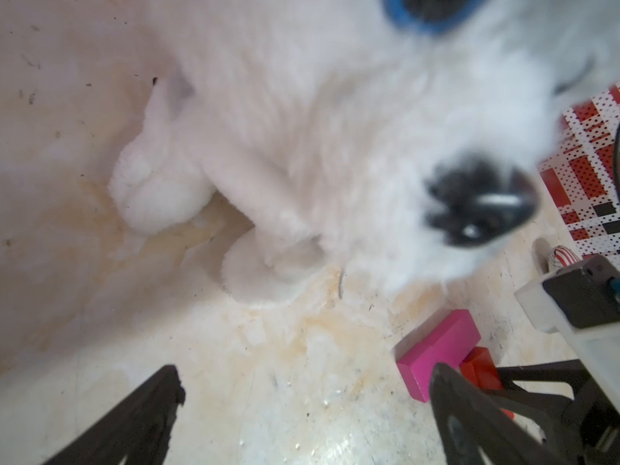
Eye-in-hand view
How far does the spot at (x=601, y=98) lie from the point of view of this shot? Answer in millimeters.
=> Approx. 393mm.
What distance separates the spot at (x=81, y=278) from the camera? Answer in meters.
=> Approx. 0.141m.
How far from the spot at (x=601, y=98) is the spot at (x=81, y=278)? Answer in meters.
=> Approx. 0.643m.
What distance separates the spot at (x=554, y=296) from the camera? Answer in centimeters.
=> Approx. 17.3cm.
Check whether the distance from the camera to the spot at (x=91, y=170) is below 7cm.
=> No.
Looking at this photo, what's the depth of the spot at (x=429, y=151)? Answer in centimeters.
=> Approx. 3.9cm.
